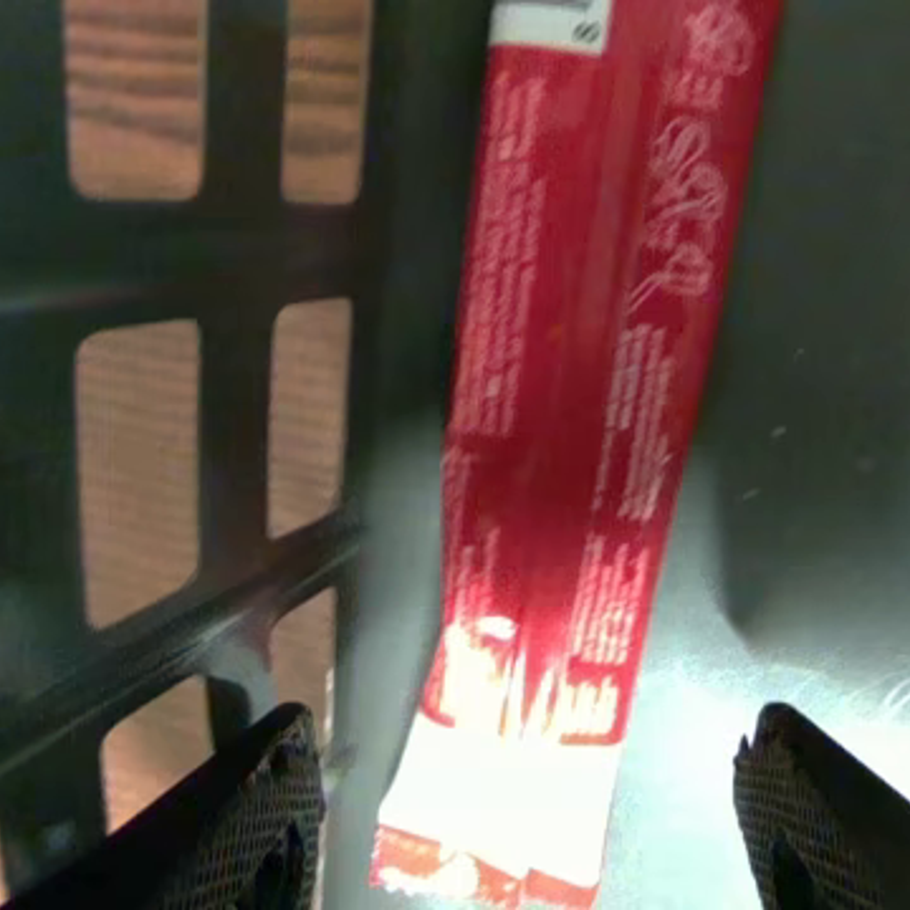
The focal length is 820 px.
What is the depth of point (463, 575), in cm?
11.0
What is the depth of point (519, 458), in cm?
10.5
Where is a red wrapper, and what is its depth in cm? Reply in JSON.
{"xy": [625, 77], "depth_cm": 9.2}
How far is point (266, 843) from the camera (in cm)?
7.8
